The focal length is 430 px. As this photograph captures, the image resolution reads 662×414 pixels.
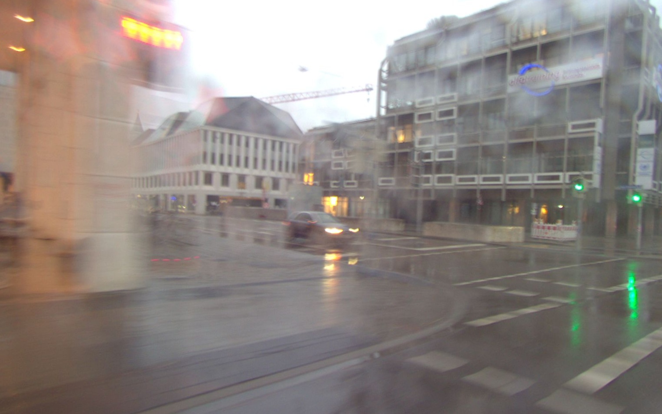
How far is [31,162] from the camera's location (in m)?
18.9

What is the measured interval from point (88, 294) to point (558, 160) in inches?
1553

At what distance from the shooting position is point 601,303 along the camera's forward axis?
8.07m

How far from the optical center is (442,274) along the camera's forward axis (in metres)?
11.0

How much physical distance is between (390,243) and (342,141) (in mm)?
10017

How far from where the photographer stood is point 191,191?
224 ft

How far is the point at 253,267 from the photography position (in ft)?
34.9

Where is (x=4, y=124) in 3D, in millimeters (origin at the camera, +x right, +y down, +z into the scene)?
(-38782, -9473, 49950)

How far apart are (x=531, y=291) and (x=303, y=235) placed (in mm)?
11990

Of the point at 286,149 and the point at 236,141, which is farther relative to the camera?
the point at 286,149

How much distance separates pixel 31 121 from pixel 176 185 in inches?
2219

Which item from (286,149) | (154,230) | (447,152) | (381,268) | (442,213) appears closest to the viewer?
(381,268)

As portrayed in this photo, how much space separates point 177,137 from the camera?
242 ft

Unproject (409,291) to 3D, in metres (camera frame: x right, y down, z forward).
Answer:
(1.57, 1.62, 8.58)

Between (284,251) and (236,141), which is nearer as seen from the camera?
(284,251)

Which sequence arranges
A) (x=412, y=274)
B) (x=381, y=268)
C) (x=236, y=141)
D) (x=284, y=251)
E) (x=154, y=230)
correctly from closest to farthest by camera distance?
(x=412, y=274), (x=381, y=268), (x=284, y=251), (x=154, y=230), (x=236, y=141)

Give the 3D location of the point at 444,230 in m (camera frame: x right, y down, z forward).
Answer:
(6.09, 1.23, 23.47)

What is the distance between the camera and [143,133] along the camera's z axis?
7506 mm

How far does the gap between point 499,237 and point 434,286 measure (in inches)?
558

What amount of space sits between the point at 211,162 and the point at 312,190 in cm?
2408

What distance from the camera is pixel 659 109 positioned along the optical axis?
3778cm

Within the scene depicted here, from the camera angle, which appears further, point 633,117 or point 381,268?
point 633,117

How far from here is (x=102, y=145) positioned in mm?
6991
